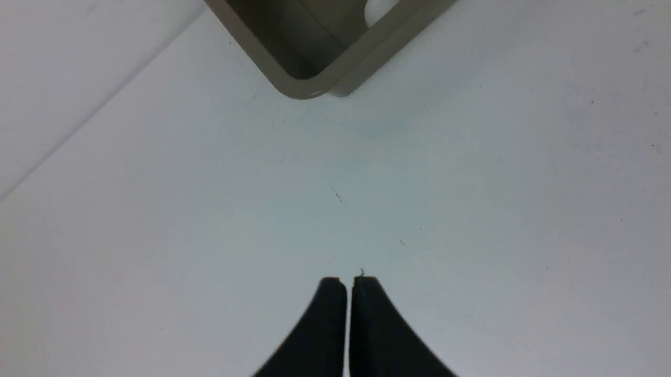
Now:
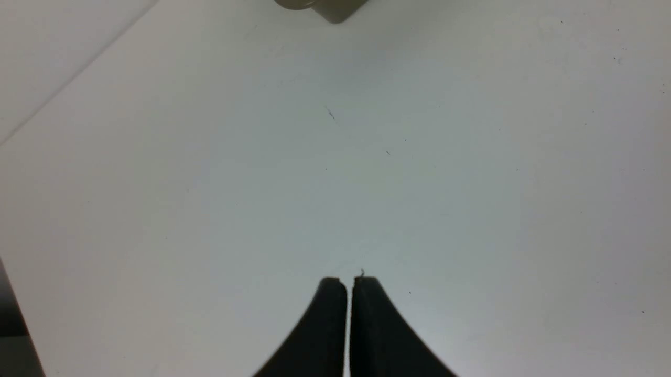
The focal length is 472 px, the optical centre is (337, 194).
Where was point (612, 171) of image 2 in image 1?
[653, 278]
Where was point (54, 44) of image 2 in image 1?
[38, 114]
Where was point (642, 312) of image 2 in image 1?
out of view
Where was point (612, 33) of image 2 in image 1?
[649, 119]
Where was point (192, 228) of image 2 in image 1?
[188, 319]
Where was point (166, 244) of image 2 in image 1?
[159, 336]
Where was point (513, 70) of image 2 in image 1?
[539, 157]
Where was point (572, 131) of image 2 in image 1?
[607, 229]
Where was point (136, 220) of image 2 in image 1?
[126, 307]
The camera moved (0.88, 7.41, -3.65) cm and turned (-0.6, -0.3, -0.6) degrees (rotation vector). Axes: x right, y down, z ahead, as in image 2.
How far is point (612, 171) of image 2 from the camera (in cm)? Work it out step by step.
In image 1: (653, 278)
Lens distortion: small
With the camera's turn undone = (653, 278) rotated by (0.6, 0.3, 0.6) degrees = (655, 277)
Parallax in y = 277 - 171 = 106 px
Pixels from centre = 277 - 194 = 83 px
Depth = (focal length * move down - pixels from centre * move ahead) / parallax = (472 * 7.41 - 83 * (-3.65)) / 106 = (3497.52 - (-302.95)) / 106 = 3800.47 / 106 = 35.9 cm
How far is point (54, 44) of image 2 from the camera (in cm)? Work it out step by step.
In image 1: (38, 114)
Lens distortion: small
With the camera's turn undone = (38, 114) rotated by (0.6, 0.3, 0.6) degrees = (42, 106)
Parallax in y = 106 - 44 = 62 px
Pixels from centre = 106 - 194 = -88 px
Depth = (focal length * move down - pixels from centre * move ahead) / parallax = (472 * 7.41 - (-88) * (-3.65)) / 62 = (3497.52 - 321.2) / 62 = 3176.32 / 62 = 51.2 cm
